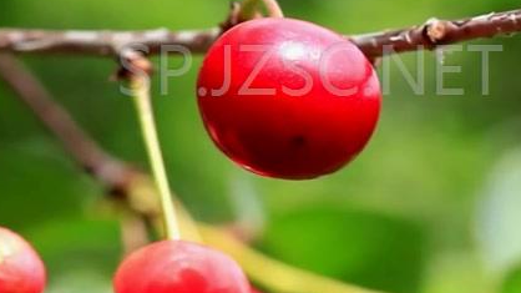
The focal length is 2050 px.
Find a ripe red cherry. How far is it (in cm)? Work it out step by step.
Location: (287, 97)
Opposite edges: (198, 74), (377, 121)
Apparent size = sqrt((377 - 198)^2 + (121 - 74)^2) = 185 px
Actual size: about 1.6 cm
Distance = focal length * actual size / apparent size = 2050 * 1.6 / 185 = 17.7 cm
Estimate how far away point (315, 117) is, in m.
0.173
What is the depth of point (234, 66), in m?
0.174
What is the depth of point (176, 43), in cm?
19.5
